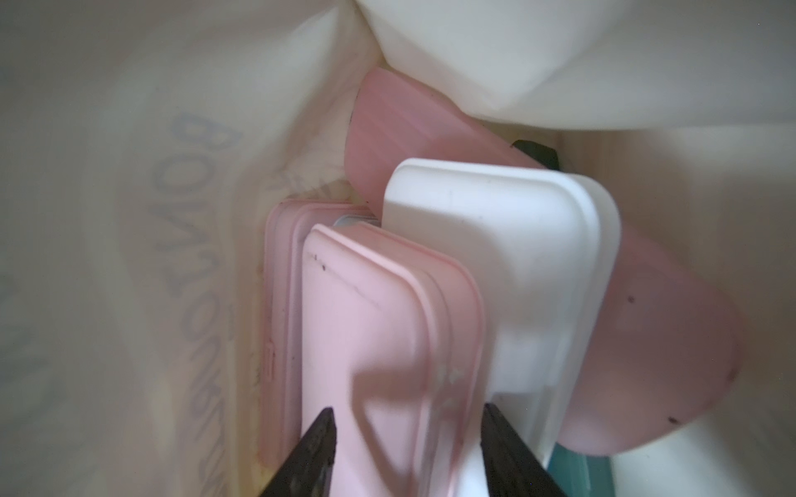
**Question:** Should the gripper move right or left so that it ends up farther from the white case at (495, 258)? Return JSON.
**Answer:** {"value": "left"}

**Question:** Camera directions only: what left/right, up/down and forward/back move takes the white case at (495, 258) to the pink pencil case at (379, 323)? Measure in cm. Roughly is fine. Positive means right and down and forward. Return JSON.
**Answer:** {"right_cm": -4, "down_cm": 2, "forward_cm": 0}

